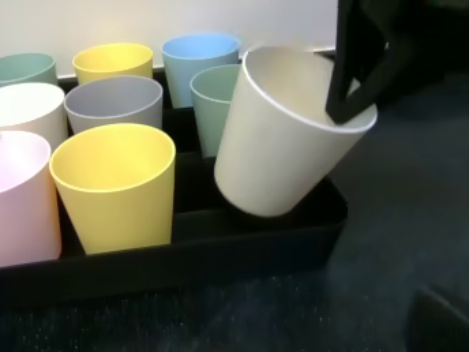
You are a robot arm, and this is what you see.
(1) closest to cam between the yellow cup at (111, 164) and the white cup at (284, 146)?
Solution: white cup
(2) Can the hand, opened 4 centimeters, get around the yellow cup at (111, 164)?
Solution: Nope.
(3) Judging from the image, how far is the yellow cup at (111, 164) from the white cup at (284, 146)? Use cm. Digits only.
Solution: 12.1
